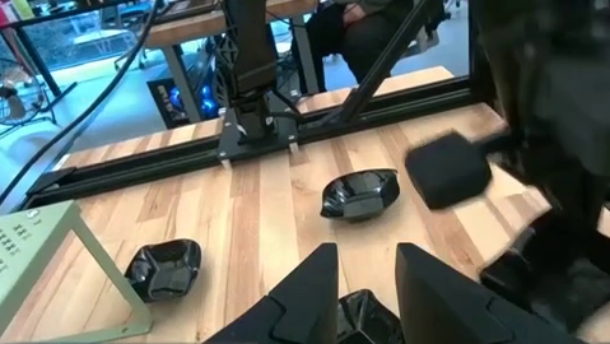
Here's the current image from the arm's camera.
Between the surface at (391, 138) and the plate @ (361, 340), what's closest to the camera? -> The plate @ (361, 340) is closer to the camera.
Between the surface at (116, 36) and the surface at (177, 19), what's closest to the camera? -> The surface at (177, 19) is closer to the camera.
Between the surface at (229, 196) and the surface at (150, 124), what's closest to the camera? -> The surface at (229, 196) is closer to the camera.
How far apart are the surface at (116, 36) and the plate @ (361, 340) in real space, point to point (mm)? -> About 5117mm.
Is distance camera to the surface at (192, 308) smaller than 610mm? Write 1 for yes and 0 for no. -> 1
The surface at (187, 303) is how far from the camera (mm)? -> 424mm from the camera.
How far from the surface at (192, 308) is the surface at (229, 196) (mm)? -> Just about 194mm.
